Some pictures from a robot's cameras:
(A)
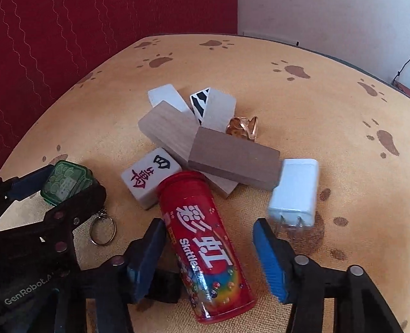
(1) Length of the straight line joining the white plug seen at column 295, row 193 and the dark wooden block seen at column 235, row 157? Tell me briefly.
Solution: My estimate is 0.046 metres.
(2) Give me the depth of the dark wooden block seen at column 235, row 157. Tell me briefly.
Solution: Approximately 0.126 metres.
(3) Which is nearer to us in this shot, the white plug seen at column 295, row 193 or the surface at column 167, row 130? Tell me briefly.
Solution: The white plug seen at column 295, row 193 is closest.
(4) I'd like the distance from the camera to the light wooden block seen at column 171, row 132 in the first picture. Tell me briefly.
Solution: Close to 0.144 metres.
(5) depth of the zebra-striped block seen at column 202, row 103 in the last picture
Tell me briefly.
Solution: Somewhere near 0.165 metres.
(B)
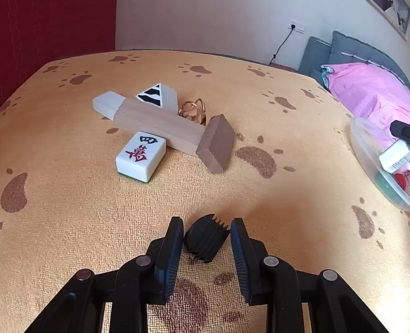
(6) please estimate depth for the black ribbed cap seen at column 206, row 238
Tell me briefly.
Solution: Depth: 0.124 metres.
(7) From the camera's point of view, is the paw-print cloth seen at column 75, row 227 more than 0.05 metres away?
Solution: Yes.
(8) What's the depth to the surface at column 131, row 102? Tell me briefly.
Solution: 0.175 metres or so.
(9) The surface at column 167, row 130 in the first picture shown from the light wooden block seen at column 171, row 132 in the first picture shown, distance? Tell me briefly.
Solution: That's roughly 0.004 metres.
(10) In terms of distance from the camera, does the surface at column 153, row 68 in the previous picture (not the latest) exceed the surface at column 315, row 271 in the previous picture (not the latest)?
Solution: Yes.
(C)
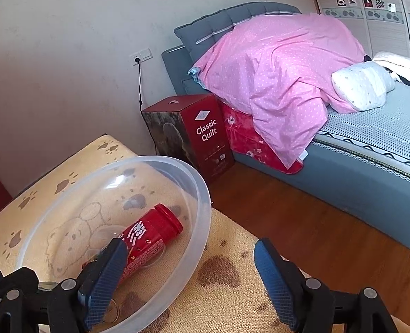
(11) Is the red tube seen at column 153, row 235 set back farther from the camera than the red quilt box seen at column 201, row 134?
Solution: No.
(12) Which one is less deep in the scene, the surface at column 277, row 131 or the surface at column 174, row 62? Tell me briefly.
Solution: The closer one is the surface at column 277, row 131.
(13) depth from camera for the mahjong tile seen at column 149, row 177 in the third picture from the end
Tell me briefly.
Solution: The depth is 0.133 metres.
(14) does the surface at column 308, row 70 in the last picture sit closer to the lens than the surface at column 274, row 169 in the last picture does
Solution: Yes.
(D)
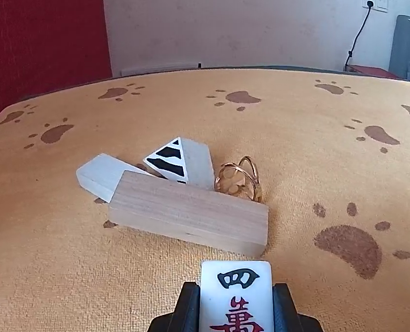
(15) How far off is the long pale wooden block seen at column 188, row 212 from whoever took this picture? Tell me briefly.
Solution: It's 0.162 metres away.
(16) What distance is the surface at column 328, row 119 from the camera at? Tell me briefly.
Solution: Its depth is about 0.312 metres.
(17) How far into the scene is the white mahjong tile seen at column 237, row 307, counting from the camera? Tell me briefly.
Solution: I'd say 0.103 metres.
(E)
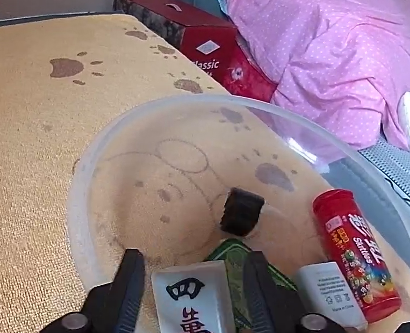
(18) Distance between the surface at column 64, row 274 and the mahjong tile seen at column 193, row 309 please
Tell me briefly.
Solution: The distance is about 0.072 metres.
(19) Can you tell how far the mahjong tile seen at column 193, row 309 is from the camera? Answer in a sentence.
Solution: The mahjong tile seen at column 193, row 309 sits about 0.124 metres away.
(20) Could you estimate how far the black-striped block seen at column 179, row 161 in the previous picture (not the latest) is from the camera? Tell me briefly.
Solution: That's 0.195 metres.
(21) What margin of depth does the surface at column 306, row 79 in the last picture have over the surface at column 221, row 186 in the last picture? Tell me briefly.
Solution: It's 0.827 metres farther away.
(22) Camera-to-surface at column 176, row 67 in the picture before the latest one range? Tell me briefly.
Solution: Depth: 1.493 metres.
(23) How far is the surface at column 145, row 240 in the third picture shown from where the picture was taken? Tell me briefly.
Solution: It's 0.152 metres away.
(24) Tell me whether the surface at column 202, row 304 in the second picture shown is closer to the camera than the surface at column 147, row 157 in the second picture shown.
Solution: Yes.
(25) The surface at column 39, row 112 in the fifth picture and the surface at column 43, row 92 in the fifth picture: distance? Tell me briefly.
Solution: Close to 0.032 metres.
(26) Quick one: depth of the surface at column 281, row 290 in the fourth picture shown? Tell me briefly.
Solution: 0.105 metres, roughly.
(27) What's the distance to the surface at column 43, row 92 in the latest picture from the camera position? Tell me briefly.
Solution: Around 0.256 metres.
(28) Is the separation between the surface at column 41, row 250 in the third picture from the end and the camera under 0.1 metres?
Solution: No.
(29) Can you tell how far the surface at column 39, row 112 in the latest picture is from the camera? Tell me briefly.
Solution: The depth is 0.234 metres.
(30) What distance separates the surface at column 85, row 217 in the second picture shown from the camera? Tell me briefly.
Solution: It's roughly 0.125 metres from the lens.
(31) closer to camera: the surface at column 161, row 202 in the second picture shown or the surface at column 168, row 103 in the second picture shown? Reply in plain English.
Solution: the surface at column 161, row 202 in the second picture shown
